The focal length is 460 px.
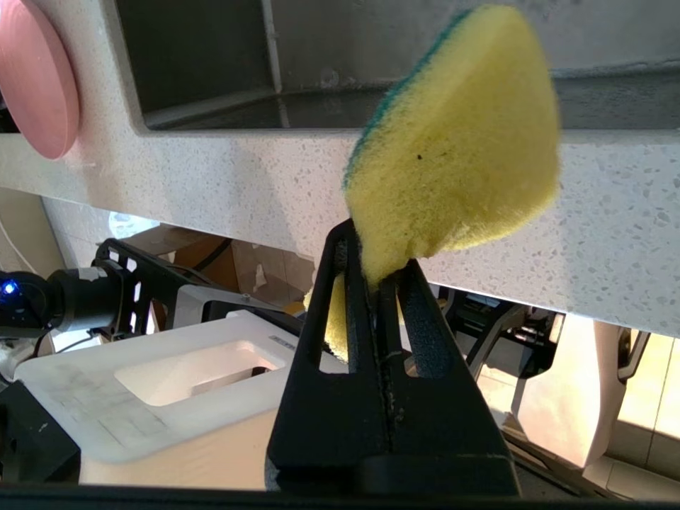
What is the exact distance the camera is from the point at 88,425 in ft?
0.913

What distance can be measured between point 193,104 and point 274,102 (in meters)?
0.098

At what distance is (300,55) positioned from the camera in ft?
1.956

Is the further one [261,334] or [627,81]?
[261,334]

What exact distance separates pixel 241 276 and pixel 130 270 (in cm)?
141.2

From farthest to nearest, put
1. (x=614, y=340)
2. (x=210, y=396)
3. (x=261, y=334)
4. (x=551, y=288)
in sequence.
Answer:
(x=614, y=340) > (x=261, y=334) > (x=210, y=396) > (x=551, y=288)

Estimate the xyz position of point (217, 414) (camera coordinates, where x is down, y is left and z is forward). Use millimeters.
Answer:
(114, 89, 325)

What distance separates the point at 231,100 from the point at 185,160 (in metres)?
0.167

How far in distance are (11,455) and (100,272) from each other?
408mm

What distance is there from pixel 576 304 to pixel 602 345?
78.8 centimetres

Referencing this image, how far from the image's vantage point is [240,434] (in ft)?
1.074

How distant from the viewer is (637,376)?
1.152m

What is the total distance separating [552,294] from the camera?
0.899ft

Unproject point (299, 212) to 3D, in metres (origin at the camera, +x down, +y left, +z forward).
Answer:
(-0.035, 0.034, 0.377)

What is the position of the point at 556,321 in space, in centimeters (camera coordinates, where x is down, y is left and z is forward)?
(14.5, -46.8, 100.8)

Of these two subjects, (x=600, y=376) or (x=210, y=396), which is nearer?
(x=210, y=396)

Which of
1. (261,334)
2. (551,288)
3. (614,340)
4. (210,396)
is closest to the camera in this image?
(551,288)

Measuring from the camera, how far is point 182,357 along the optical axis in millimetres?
399

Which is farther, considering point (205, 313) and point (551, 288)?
point (205, 313)

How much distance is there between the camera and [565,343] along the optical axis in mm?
985

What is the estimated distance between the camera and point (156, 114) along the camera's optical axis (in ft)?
1.690

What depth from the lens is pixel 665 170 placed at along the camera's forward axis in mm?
219

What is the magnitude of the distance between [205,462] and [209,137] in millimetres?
275
